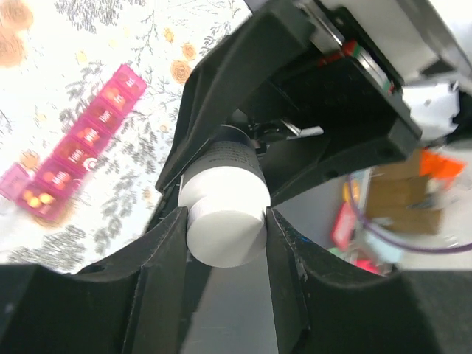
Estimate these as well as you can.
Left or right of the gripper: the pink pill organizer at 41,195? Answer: Left, I think.
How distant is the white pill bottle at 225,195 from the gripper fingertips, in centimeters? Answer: The white pill bottle at 225,195 is 2.0 cm away.
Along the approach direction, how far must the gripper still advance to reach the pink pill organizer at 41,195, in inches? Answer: About 3.7 in along the axis.
